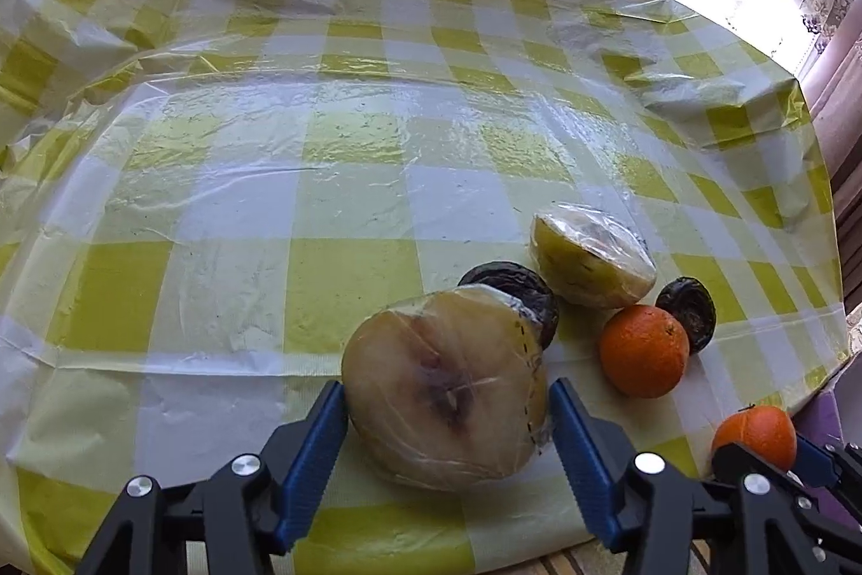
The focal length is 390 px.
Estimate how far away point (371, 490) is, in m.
0.11
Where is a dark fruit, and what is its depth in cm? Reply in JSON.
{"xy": [509, 277], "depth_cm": 14.4}
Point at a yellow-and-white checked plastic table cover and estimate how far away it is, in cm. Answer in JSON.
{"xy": [226, 128], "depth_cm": 19.7}
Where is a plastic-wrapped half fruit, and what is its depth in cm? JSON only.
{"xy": [442, 376], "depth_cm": 11.1}
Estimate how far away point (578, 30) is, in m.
0.43
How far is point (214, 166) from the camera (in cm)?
17.6
